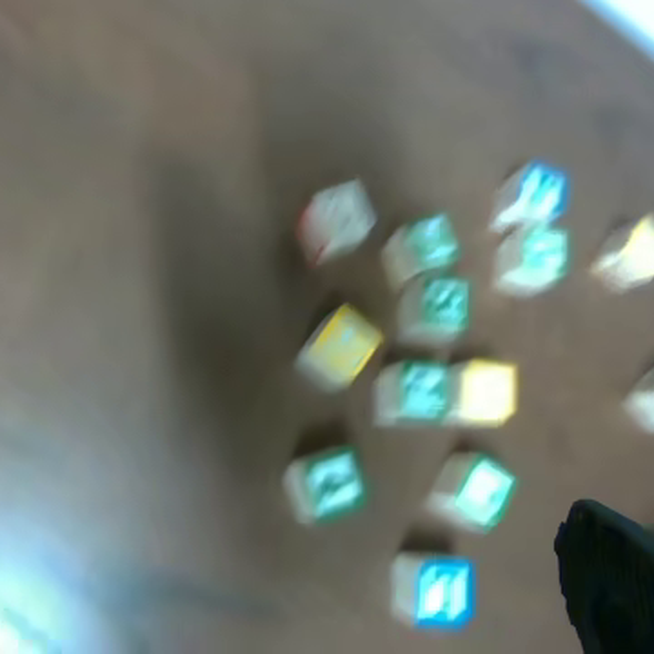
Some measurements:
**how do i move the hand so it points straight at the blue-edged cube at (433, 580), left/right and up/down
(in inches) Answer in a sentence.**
Slide 3.4 inches to the right and 7.3 inches down.

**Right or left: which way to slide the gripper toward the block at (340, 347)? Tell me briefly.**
Right for the block at (340, 347).

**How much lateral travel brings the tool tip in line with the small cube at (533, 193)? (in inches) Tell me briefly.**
Just about 6.8 inches to the right.

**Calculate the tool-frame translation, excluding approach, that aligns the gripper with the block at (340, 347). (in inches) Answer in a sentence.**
To line the gripper up with the block at (340, 347) in its own frame, it should move 1.6 inches to the right and 3.2 inches down.

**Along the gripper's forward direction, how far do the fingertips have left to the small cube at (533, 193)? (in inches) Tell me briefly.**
Looks like 12.3 inches.

